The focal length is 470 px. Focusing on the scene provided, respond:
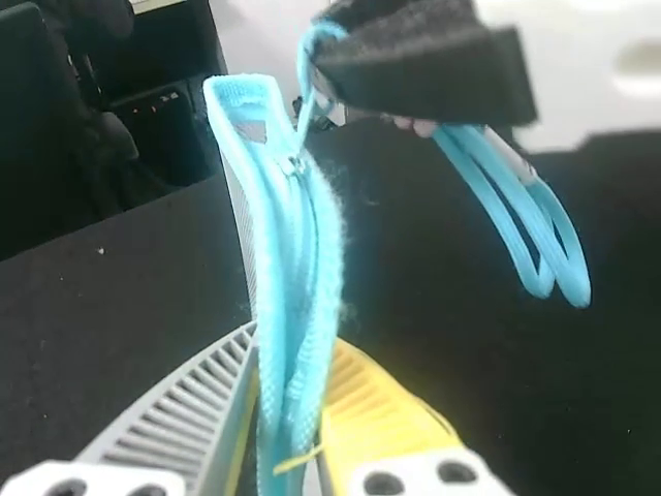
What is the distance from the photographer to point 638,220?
1.279 ft

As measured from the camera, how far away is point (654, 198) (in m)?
0.403

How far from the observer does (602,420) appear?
0.278 meters

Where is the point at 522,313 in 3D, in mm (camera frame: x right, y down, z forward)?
(145, 48, 353)

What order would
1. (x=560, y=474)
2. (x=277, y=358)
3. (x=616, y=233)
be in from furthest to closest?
(x=616, y=233)
(x=560, y=474)
(x=277, y=358)

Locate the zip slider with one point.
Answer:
(294,164)

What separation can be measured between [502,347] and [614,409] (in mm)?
77

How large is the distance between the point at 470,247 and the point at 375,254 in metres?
0.090

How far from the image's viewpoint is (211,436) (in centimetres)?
8.6

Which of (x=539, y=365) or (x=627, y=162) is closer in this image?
(x=539, y=365)

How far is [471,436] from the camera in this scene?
0.962 ft

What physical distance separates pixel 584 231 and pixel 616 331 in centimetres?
10.7

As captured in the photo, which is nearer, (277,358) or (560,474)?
(277,358)

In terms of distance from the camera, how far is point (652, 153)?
0.451 meters

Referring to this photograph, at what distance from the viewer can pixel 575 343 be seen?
321mm

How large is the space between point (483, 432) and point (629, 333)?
123 mm

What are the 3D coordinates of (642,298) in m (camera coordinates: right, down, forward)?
(0.222, 0.034, 0.332)

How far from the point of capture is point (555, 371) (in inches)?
12.24
